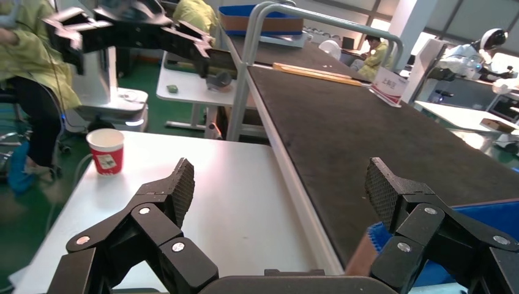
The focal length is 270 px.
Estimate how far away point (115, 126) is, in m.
1.91
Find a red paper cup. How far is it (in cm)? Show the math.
Position in the image: (106, 150)
Edges: (105, 127), (105, 174)
Size in pixels = 174 − 127 = 47 px
Physical size ≈ 11.7 cm
Depth = focal length × physical size / size in pixels = 270 × 11.7 / 47 = 67.2 cm
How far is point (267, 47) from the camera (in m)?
1.43
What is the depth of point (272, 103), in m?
0.76
